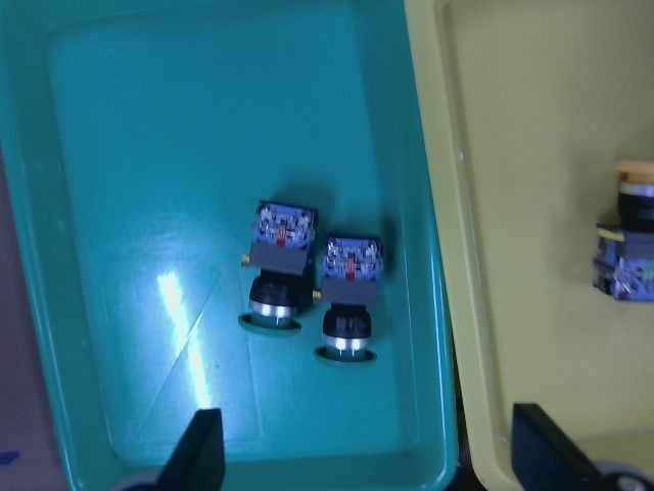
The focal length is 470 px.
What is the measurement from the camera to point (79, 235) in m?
0.320

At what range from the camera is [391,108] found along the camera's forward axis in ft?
0.991

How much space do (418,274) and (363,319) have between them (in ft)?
0.153

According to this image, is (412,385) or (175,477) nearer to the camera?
(175,477)

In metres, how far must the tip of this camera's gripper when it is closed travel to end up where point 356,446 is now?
0.190

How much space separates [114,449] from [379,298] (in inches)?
8.57

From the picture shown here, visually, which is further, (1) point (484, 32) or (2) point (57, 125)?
(2) point (57, 125)

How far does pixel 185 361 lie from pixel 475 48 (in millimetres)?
285

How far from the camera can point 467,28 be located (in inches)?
11.47

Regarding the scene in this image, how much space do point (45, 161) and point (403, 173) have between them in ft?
0.755

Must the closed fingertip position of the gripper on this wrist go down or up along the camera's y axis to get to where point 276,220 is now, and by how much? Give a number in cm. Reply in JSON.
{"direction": "up", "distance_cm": 7.3}

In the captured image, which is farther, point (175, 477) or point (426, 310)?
point (426, 310)

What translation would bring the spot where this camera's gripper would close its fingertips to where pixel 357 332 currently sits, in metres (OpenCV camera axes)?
(0.004, -0.006, 0.123)

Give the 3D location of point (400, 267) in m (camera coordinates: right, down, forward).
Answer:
(0.045, 0.017, 0.315)

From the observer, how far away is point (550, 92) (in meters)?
0.294

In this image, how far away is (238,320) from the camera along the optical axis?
32.9 centimetres

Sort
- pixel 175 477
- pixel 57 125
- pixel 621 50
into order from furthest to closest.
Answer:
pixel 57 125 → pixel 621 50 → pixel 175 477

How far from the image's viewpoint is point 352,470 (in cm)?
31.7

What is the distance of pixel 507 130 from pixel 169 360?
27.8 cm

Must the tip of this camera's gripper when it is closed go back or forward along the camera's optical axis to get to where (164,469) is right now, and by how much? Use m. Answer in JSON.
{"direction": "back", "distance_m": 0.047}

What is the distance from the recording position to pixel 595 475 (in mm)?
110

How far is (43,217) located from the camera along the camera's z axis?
0.988 ft

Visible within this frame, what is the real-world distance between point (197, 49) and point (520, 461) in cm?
29.1

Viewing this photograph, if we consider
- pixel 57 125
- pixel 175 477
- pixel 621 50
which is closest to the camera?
pixel 175 477

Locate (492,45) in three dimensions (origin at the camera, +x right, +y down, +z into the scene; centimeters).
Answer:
(9.8, -12.2, 29.2)

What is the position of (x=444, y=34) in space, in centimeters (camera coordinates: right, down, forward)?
(6.8, -12.8, 29.1)

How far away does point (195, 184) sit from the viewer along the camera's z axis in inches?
12.55
